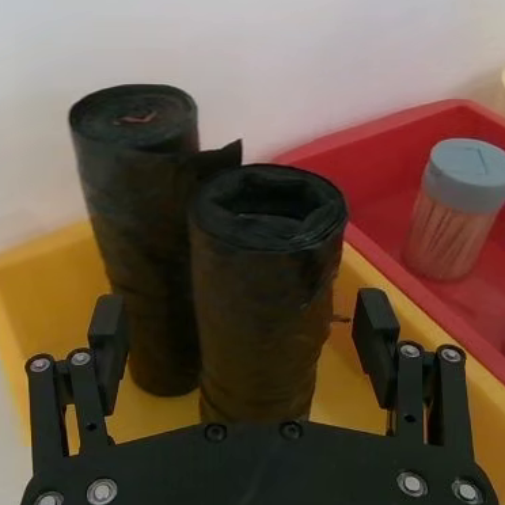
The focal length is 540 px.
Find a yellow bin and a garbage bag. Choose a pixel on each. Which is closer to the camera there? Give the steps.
Yellow bin: pixel (41, 288), depth ≈ 29.1 cm
Garbage bag: pixel (268, 223), depth ≈ 15.5 cm
Comparison: 15.5 < 29.1
Closer: garbage bag
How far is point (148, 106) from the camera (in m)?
0.202
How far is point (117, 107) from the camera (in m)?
0.201
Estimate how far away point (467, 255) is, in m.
0.343
